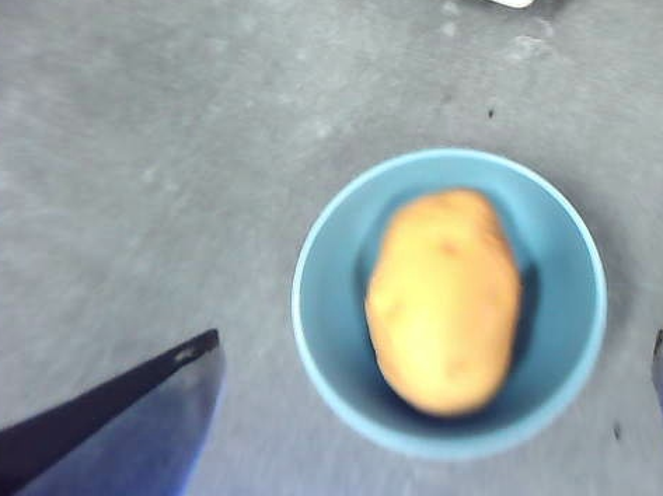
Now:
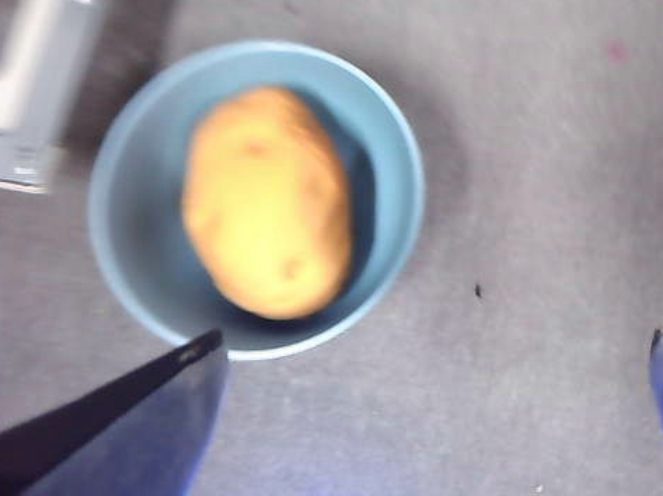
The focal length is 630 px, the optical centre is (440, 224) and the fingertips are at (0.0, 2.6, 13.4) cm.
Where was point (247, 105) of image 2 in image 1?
[449, 206]
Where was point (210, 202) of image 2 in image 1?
[396, 291]
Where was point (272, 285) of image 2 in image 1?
[432, 381]
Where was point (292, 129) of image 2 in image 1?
[485, 237]
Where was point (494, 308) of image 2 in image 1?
[630, 455]
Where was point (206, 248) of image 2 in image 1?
[382, 333]
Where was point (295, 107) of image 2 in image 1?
[490, 215]
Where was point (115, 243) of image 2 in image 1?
[304, 308]
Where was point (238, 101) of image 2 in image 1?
[442, 200]
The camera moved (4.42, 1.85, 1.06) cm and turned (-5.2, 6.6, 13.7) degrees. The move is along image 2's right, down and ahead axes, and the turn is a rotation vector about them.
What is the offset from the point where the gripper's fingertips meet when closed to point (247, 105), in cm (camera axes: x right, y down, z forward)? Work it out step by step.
In image 1: (449, 206)
Lens distortion: small
Without the rotation = (449, 206) rotated by (5.2, -6.6, -13.7) degrees = (365, 156)
Disparity in x = 365 - 247 = 118 px
Pixels from centre = 365 - 440 = -75 px
Depth = (focal length · move right - pixels from centre · move ahead) / disparity = (630 · 4.42 - (-75) · 1.06) / 118 = (2784.6 - (-79.5)) / 118 = 2864.1 / 118 = 24.3 cm
Right of the camera = (x - centre x) · depth / focal length = (247 - 440) · 24.3 / 630 = -7.4 cm
Down from the camera = (y - centre y) · depth / focal length = (105 - 224) · 24.3 / 630 = -4.6 cm
Offset = (right, down, depth) - fingertips = (-7.4, -4.6, 24.3) - (0.0, 2.6, 13.4) = (-7.4, -7.2, 10.9) cm
Would the fingertips close on that exact spot? no
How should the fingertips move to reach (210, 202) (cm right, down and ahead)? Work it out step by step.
In image 1: (396, 291)
Lens distortion: small
Without the rotation = (396, 291) rotated by (5.2, -6.6, -13.7) degrees = (334, 252)
Disparity in x = 334 - 210 = 124 px
Pixels from centre = 334 - 440 = -106 px
Depth = (focal length · move right - pixels from centre · move ahead) / disparity = (630 · 4.42 - (-106) · 1.06) / 124 = (2784.6 - (-112.36)) / 124 = 2896.96 / 124 = 23.4 cm
Right of the camera = (x - centre x) · depth / focal length = (210 - 440) · 23.4 / 630 = -8.5 cm
Down from the camera = (y - centre y) · depth / focal length = (202 - 224) · 23.4 / 630 = -0.8 cm
Offset = (right, down, depth) - fingertips = (-8.5, -0.8, 23.4) - (0.0, 2.6, 13.4) = (-8.5, -3.4, 10.0) cm
Would the fingertips close on that exact spot? no
